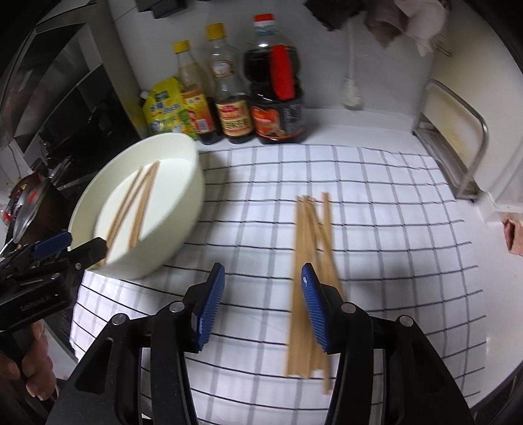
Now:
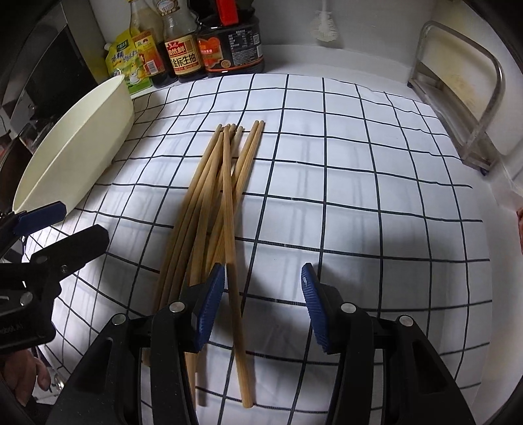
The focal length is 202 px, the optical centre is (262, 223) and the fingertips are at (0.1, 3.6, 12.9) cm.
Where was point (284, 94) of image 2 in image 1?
[336, 167]
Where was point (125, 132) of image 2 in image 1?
[202, 192]
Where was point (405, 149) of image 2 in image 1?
[418, 203]
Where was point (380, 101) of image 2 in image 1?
[399, 163]
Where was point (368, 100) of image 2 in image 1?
[392, 165]
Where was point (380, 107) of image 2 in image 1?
[400, 170]
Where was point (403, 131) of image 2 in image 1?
[416, 188]
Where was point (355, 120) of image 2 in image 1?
[385, 186]
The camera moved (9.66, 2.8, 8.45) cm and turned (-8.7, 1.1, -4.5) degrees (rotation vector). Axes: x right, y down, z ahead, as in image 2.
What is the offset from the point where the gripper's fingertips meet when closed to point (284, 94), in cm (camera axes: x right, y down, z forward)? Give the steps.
Same point in image 1: (336, 167)
Lens distortion: too large to triangulate
Depth by eye ~ 20.7 cm
Right of the camera ~ 2.6 cm
Down from the camera ~ -15.5 cm
Offset = (right, down, depth) - fingertips = (2.6, -15.5, 20.7) - (0.1, 3.6, 12.9) = (2.5, -19.1, 7.8) cm
Is that point where the fingertips would close? no
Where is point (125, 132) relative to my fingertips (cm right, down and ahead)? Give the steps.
Same point in image 1: (202, 192)
Lens distortion: too large to triangulate
Depth by eye ~ 20.9 cm
Right of the camera ~ -19.0 cm
Down from the camera ~ -12.6 cm
Offset = (right, down, depth) - fingertips = (-19.0, -12.6, 20.9) - (0.1, 3.6, 12.9) = (-19.1, -16.2, 8.0) cm
Is that point where the fingertips would close? no
